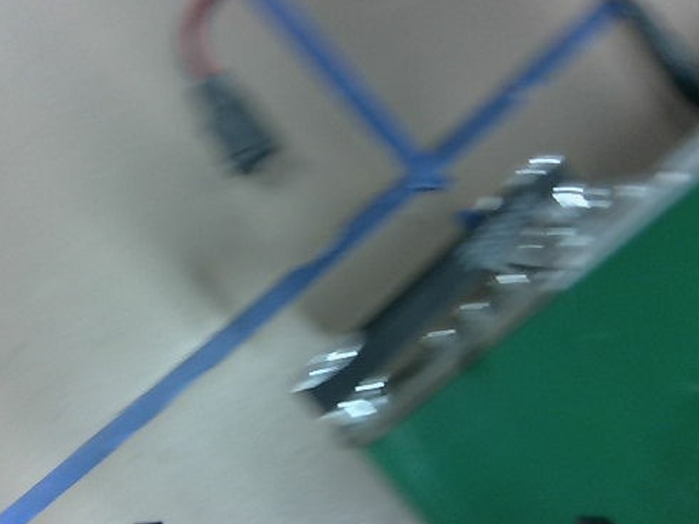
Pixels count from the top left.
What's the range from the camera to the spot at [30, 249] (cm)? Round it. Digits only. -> 26
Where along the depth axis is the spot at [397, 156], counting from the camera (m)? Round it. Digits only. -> 0.27
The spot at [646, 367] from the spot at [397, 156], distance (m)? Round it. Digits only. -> 0.12
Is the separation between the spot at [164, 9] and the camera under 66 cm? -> Yes.
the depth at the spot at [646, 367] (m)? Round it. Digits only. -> 0.21
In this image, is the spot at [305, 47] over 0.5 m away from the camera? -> No.
